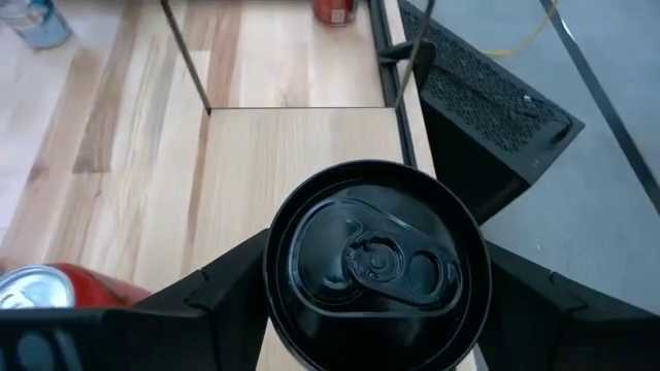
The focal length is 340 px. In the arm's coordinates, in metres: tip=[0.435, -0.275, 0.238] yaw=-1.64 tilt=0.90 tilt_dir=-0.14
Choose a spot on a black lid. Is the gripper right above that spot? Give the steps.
Black lid: pixel (372, 262)
Spot straight below the gripper: (366, 243)
Offset right in the image: about -0.006 m
Offset up in the image: about -0.017 m
Image right, in the arm's axes = (cos(yaw), sin(yaw)) = (cos(-1.64), sin(-1.64)) = (-0.069, -0.998)
Image up, in the arm's axes = (-sin(yaw), cos(yaw)) = (0.998, -0.069)
Move = offset right * image right + offset up * image up = -0.006 * (-0.069, -0.998) + (-0.017) * (0.998, -0.069) = (-0.017, 0.007) m
Target = tip + move = (0.435, -0.275) + (-0.017, 0.007) = (0.418, -0.268) m
Distance to move = sqrt((-0.017)^2 + 0.007^2) = 0.018 m
Lined up (within 0.02 m)? 0.018 < 0.02, so yes
